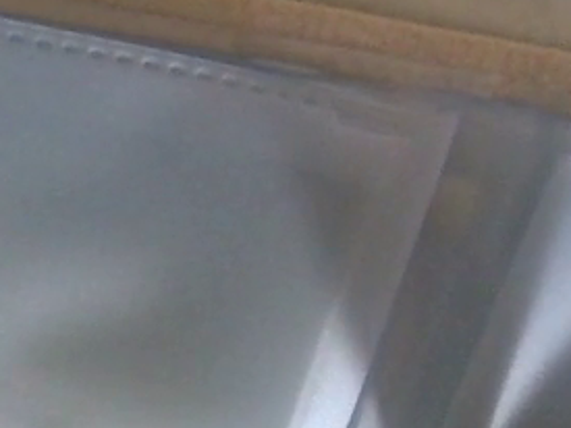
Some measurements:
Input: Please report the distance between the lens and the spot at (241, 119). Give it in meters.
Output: About 0.078 m.
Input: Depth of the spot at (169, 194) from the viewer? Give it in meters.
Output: About 0.079 m.
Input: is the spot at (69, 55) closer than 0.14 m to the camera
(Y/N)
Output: Y.
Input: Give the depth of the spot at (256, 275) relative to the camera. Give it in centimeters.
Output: About 8.3 cm.
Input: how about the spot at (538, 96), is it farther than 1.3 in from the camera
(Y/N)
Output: Y.
